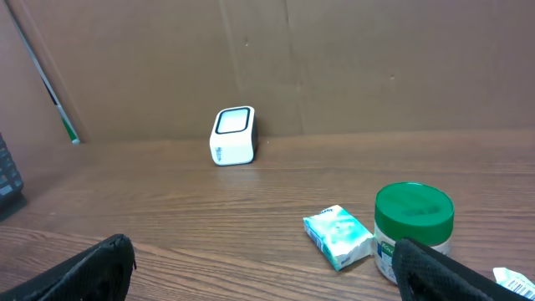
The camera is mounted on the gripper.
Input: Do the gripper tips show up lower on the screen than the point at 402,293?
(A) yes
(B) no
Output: (B)
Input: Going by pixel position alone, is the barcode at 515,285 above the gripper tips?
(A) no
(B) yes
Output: (A)
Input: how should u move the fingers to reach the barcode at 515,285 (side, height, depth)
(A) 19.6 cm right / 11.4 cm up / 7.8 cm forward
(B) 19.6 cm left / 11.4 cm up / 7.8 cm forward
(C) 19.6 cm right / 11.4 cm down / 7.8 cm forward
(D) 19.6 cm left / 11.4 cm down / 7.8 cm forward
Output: (C)
